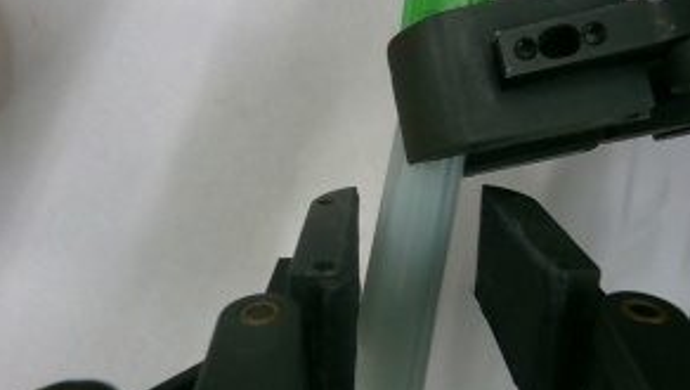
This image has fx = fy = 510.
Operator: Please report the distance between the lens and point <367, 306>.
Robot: 3.4 in
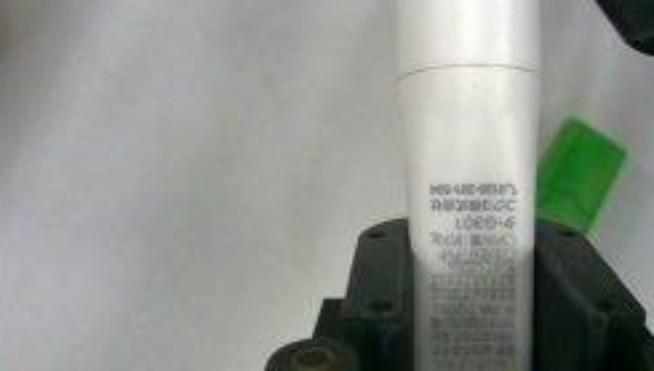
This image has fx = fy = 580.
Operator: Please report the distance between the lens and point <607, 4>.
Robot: 4.6 in
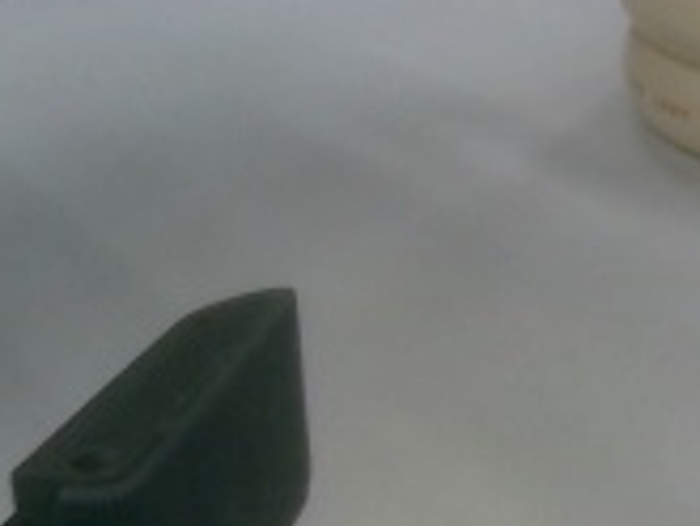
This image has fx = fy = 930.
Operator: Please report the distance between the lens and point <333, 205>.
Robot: 12.2 in
